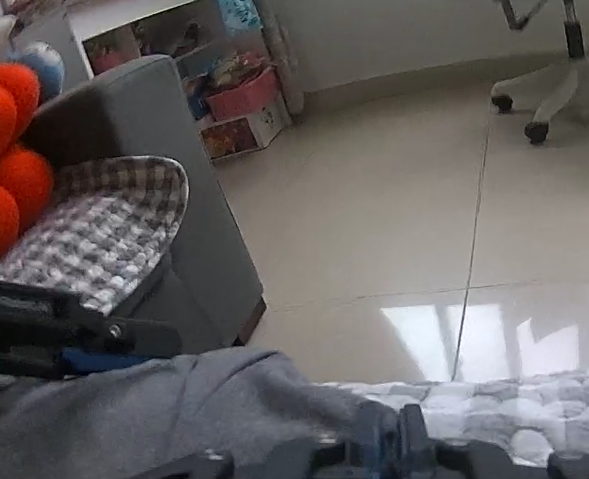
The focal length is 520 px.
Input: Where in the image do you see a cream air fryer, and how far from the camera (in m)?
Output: not in the image
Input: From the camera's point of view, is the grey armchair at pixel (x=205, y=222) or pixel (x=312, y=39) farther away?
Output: pixel (x=312, y=39)
